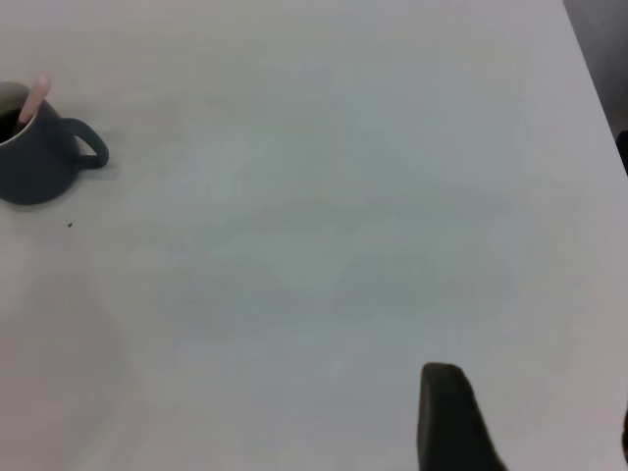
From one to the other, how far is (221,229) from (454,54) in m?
0.315

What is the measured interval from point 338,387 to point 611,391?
210mm

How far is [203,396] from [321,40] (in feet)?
1.318

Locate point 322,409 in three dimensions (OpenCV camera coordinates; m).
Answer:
(0.011, 0.131, 0.465)

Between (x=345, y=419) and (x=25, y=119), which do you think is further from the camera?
(x=25, y=119)

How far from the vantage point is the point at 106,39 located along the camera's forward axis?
672mm

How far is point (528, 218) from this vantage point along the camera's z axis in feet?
1.769

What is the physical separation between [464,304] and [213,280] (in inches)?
8.50

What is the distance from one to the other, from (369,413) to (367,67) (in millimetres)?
363

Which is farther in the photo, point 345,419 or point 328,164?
point 328,164

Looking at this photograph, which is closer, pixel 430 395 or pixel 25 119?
pixel 430 395

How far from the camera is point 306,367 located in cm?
48.1

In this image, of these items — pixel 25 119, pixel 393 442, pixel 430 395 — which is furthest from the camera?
pixel 25 119

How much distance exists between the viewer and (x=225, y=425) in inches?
18.19

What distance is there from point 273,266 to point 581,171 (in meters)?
0.301

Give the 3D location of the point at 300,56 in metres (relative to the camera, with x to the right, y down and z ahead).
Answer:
(-0.009, -0.199, 0.648)

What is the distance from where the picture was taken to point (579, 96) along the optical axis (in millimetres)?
604

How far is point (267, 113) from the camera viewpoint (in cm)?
61.1

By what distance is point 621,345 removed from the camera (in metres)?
0.480

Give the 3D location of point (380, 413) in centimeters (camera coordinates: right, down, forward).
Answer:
(5.5, 13.3, 46.1)

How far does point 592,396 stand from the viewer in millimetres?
462

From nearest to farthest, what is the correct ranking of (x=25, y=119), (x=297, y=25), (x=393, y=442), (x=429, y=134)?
(x=393, y=442), (x=25, y=119), (x=429, y=134), (x=297, y=25)

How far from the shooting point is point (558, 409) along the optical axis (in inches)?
18.02
